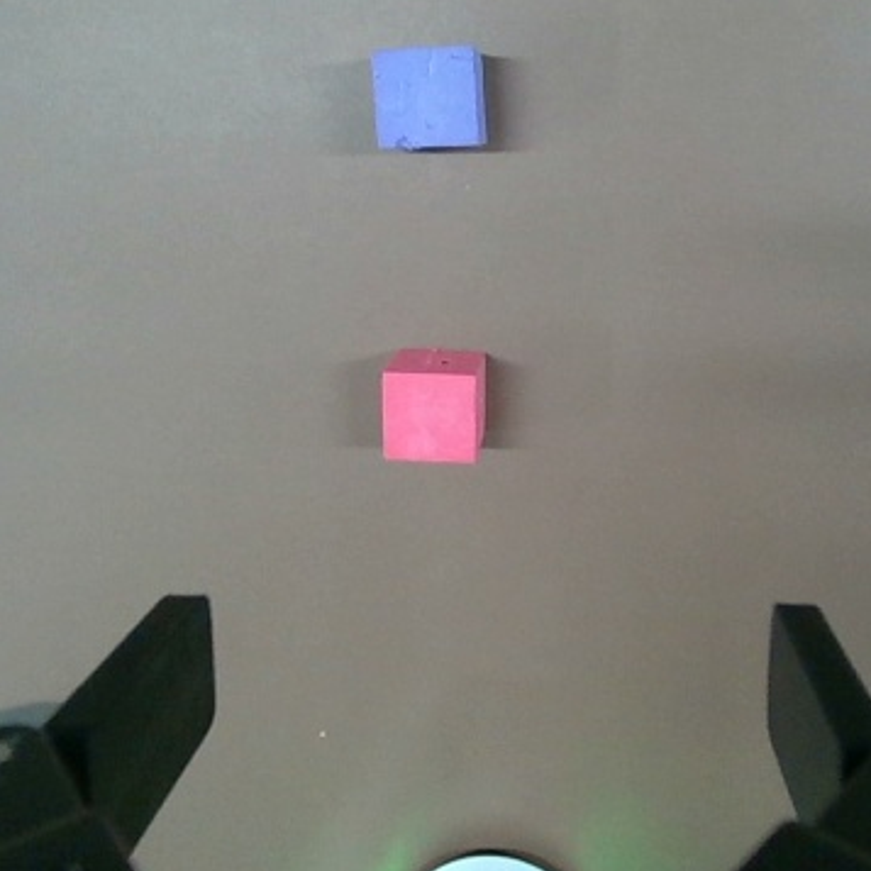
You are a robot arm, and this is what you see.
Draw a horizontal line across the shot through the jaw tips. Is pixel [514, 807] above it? No.
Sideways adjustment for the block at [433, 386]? Left 6.6 cm.
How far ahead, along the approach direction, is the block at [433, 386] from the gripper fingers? 43.6 cm.
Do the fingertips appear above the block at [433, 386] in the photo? No.
